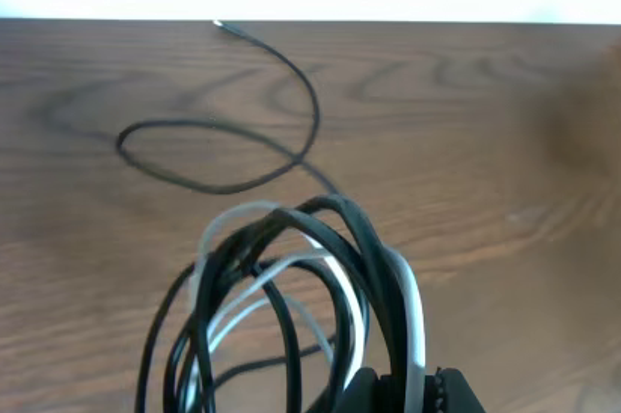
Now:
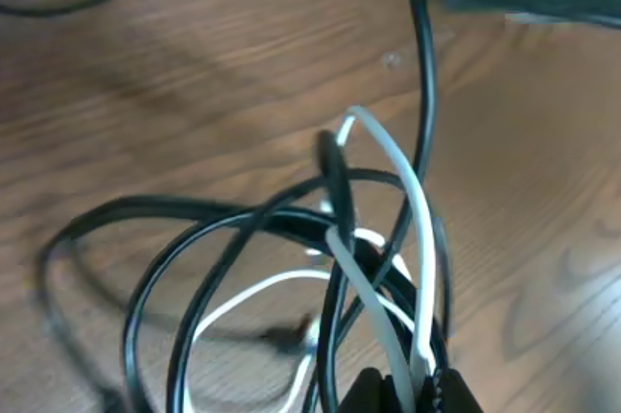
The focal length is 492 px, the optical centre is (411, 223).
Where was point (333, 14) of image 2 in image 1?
[481, 188]
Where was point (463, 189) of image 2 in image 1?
[551, 305]
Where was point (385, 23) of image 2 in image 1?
[509, 196]
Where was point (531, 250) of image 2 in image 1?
[595, 356]
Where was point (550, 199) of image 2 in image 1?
[610, 323]
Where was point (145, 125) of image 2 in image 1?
[384, 238]
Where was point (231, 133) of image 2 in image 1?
[424, 248]
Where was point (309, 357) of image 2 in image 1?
hidden
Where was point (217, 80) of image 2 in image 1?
[420, 219]
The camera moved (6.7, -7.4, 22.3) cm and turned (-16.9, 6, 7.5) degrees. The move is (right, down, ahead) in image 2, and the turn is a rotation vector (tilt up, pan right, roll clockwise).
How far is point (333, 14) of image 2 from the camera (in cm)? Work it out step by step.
Match in image 1: (481, 188)
Lens distortion: small
Without the rotation = (481, 188) rotated by (16.9, -6, -7.5) degrees = (416, 30)
Disparity in x = 416 − 333 = 83 px
Pixels from centre = 416 − 411 = 5 px
Depth = (focal length × move right − pixels from centre × move ahead) ÷ disparity = (492 × 6.7 − 5 × 22.3) ÷ 83 = (3296.4 − 111.5) ÷ 83 = 3184.9 ÷ 83 = 38.4 cm
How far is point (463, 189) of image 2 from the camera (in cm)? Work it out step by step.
Match in image 1: (551, 305)
Lens distortion: small
Without the rotation = (551, 305) rotated by (16.9, -6, -7.5) degrees = (496, 144)
Disparity in y = 144 − 189 = -45 px
Pixels from centre = 144 − 223 = -79 px
Depth = (focal length × move down − pixels from centre × move ahead) ÷ disparity = (492 × (-7.4) − (-79) × 22.3) ÷ (-45) = (-3640.8 − (-1761.7)) ÷ (-45) = -1879.1 ÷ (-45) = 41.8 cm
